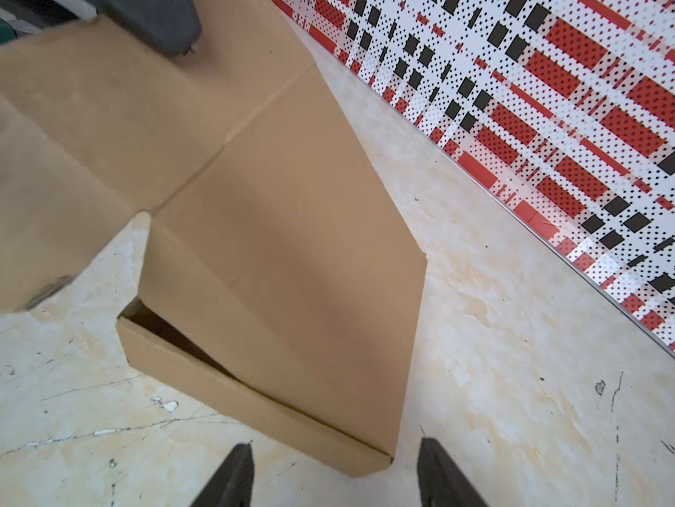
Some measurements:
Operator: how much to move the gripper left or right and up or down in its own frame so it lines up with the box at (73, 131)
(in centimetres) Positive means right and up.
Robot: [-6.8, 8.1]
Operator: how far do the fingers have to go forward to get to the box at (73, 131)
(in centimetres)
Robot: 3.3
